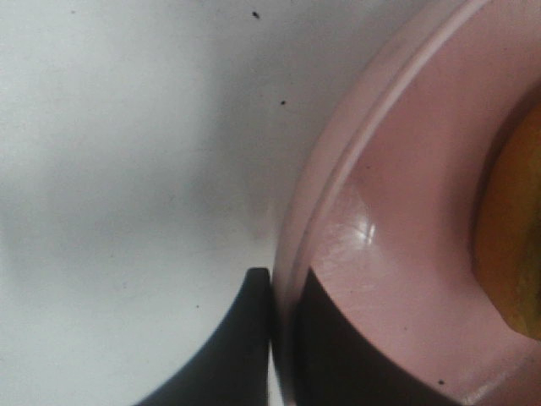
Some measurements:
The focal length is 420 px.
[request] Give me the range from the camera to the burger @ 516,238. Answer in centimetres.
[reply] 12.7 centimetres
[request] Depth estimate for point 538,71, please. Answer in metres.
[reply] 0.127 metres
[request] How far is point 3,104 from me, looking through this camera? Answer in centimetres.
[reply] 10.7 centimetres
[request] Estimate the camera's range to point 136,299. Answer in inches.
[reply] 5.4 inches
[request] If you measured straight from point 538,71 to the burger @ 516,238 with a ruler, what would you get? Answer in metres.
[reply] 0.050 metres
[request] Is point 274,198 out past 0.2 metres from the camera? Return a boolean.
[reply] false
